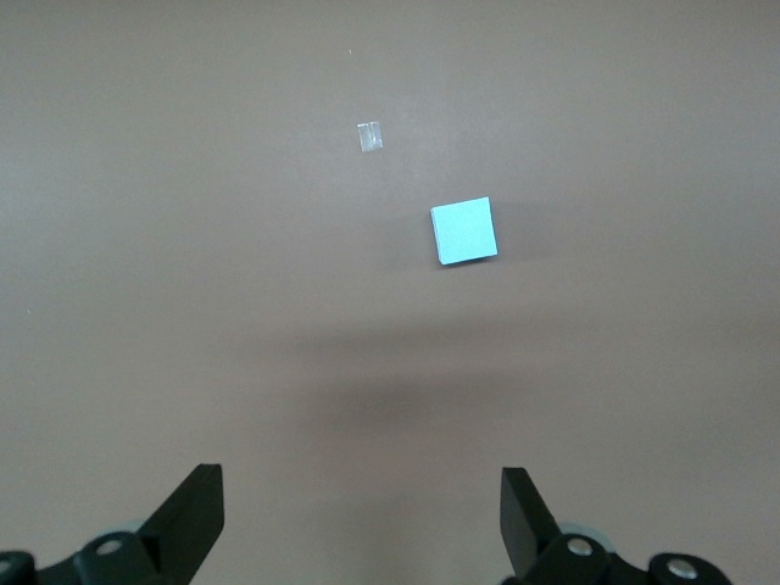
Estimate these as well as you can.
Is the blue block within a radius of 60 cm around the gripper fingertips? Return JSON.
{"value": true}
